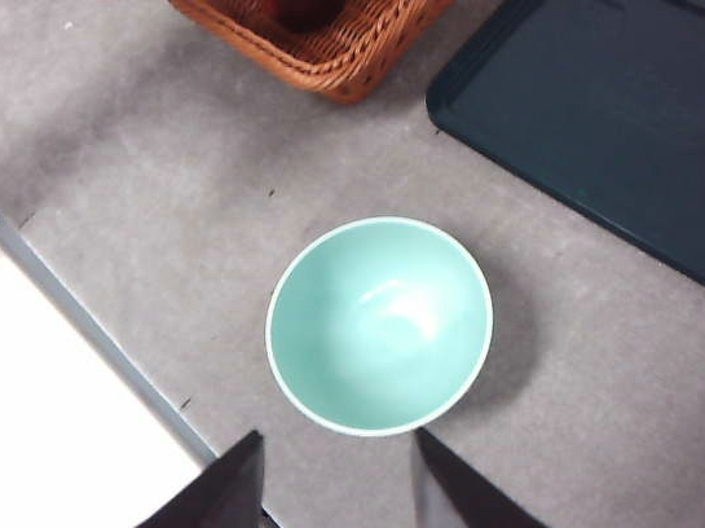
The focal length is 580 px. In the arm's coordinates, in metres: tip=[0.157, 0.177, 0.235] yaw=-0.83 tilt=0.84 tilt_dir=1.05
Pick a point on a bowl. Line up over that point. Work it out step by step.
Bowl: pixel (379, 325)
Going straight down, the gripper lands at: (461, 521)
Gap right in the image ≈ -0.039 m
Gap up in the image ≈ 0.113 m
Image right, in the arm's axes = (cos(yaw), sin(yaw)) = (cos(-0.83), sin(-0.83)) = (0.675, -0.738)
Image up, in the arm's axes = (-sin(yaw), cos(yaw)) = (0.738, 0.675)
Move = gap right × image right + gap up × image up = -0.039 × (0.675, -0.738) + 0.113 × (0.738, 0.675) = (0.057, 0.105) m
Goal = tip + move = (0.157, 0.177) + (0.057, 0.105) = (0.214, 0.282) m
Length of the move = √(0.057² + 0.105²) = 0.119 m
Already lined up (within 0.02 m)? 0.119 ≥ 0.02, so no
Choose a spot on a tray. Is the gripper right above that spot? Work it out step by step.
Tray: pixel (609, 117)
Going straight down, the gripper lands at: (461, 521)
Gap right in the image ≈ 0.110 m
Gap up in the image ≈ 0.231 m
Image right, in the arm's axes = (cos(yaw), sin(yaw)) = (cos(-0.83), sin(-0.83)) = (0.675, -0.738)
Image up, in the arm's axes = (-sin(yaw), cos(yaw)) = (0.738, 0.675)
Move = gap right × image right + gap up × image up = 0.110 × (0.675, -0.738) + 0.231 × (0.738, 0.675) = (0.245, 0.075) m
Goal = tip + move = (0.157, 0.177) + (0.245, 0.075) = (0.402, 0.252) m
Length of the move = √(0.245² + 0.075²) = 0.256 m
Lined up (within 0.02 m)? 0.256 ≥ 0.02, so no
